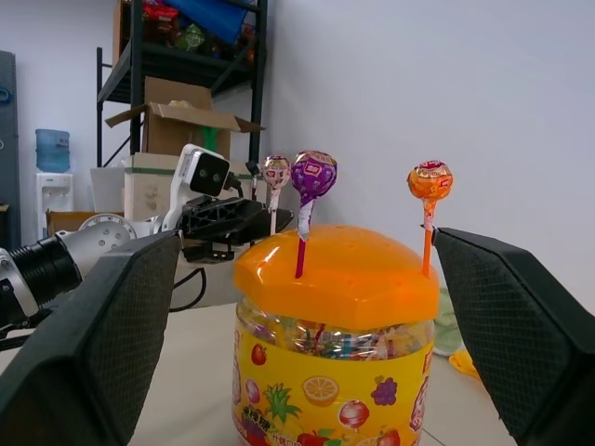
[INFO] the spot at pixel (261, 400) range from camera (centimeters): 23
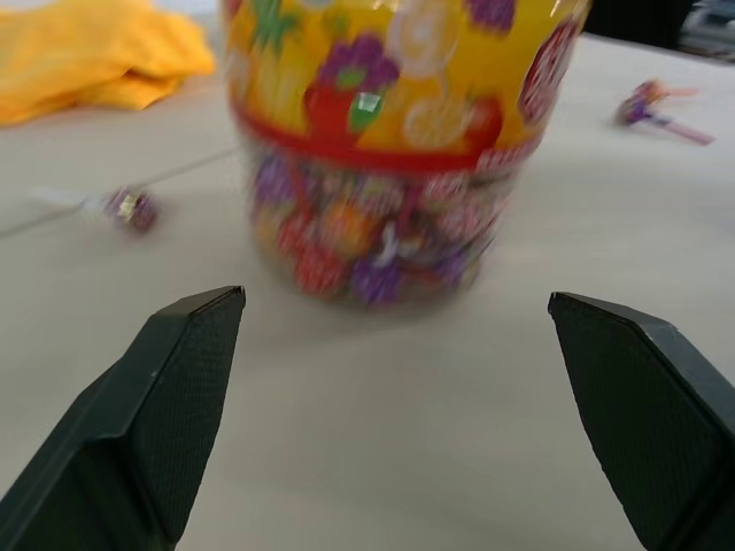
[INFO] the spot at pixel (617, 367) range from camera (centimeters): 8
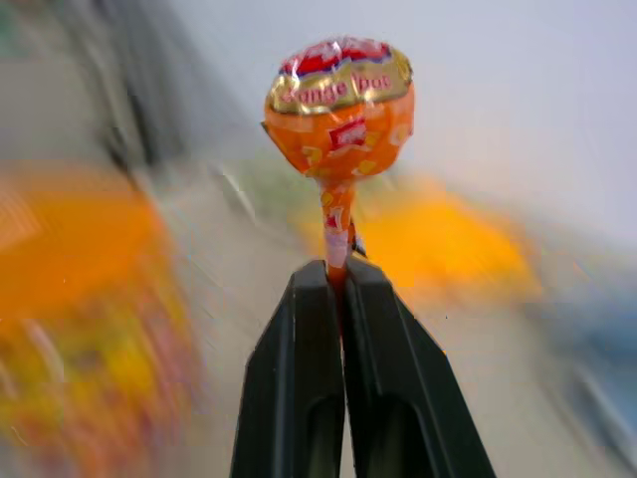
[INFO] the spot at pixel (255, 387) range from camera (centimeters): 6
